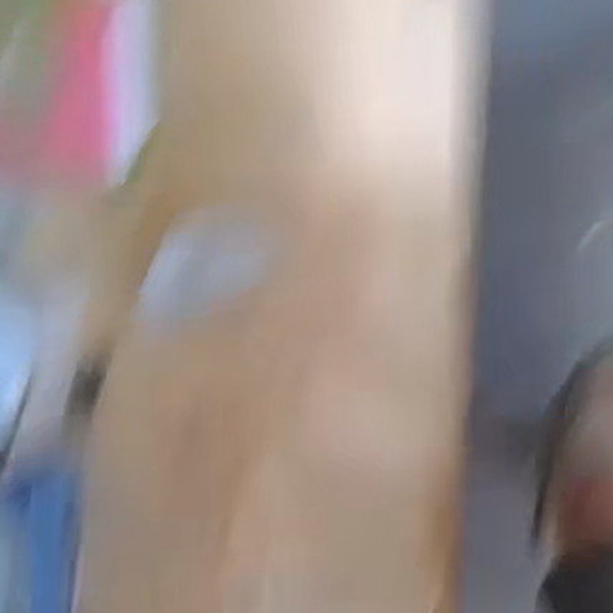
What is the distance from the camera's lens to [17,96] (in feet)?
2.543

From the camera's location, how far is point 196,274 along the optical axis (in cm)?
86.4

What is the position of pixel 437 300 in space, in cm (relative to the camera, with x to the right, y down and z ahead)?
(10.1, -0.5, 86.6)

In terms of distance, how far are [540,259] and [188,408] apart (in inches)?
24.90

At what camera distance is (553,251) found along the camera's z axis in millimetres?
1373

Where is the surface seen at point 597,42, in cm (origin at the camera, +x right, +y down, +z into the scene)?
(34.9, -31.7, 134.1)

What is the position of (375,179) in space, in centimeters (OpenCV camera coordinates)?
(5.2, -9.6, 84.8)

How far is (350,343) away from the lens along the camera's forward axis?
0.875 metres

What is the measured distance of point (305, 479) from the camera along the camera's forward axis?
2.925ft

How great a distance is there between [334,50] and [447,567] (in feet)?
1.352

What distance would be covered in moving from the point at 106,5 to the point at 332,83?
17.6 cm

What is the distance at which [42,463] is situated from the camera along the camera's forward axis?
2.699 feet

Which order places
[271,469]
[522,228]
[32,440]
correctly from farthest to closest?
[522,228] > [271,469] > [32,440]

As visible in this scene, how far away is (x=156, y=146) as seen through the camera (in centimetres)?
81.9

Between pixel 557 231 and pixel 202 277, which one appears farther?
pixel 557 231

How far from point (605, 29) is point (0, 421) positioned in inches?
35.09

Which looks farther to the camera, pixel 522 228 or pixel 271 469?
pixel 522 228

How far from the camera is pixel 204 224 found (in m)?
0.853

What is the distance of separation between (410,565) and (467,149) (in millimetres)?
326

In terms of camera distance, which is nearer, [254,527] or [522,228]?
[254,527]

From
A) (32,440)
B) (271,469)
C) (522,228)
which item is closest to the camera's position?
(32,440)

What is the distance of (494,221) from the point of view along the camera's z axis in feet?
4.517

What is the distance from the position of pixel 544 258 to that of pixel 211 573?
65.9cm
